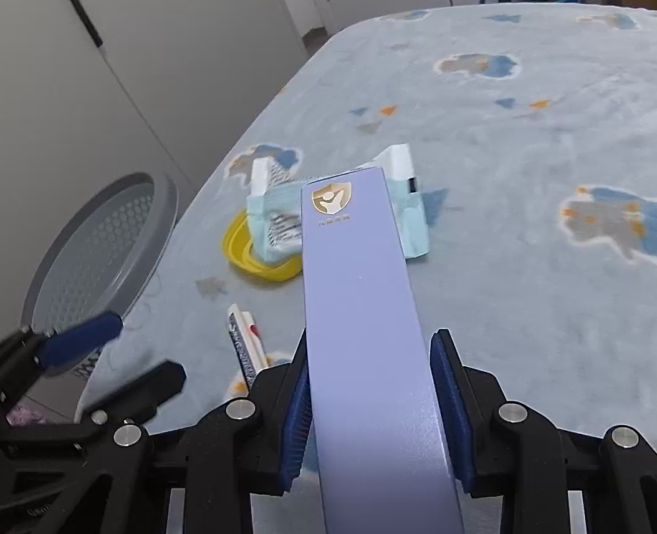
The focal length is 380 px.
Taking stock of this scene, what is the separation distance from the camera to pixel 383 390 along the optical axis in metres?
0.091

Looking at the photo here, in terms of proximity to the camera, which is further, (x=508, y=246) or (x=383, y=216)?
(x=508, y=246)

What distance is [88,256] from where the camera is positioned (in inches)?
18.38

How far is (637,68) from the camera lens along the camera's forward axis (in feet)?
0.776

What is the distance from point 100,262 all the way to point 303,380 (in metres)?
0.500

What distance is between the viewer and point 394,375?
93mm

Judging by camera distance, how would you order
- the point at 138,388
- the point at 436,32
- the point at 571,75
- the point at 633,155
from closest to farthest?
the point at 138,388 < the point at 633,155 < the point at 571,75 < the point at 436,32

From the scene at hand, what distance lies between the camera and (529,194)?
20.9cm

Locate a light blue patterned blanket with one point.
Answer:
[595, 137]

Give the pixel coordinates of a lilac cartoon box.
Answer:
(371, 337)

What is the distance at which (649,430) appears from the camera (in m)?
0.111

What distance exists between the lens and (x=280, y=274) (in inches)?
9.46

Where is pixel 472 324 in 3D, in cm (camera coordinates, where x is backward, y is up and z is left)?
(-17.9, -2.9, -7.1)

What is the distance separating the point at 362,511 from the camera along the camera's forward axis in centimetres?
7.3

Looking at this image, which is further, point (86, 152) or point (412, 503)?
point (86, 152)

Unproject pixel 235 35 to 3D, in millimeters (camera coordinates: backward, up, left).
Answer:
(-724, 506, 224)

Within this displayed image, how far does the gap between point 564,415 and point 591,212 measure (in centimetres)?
12.1

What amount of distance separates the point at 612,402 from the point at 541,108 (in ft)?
0.750

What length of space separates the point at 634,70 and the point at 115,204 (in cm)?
61.9
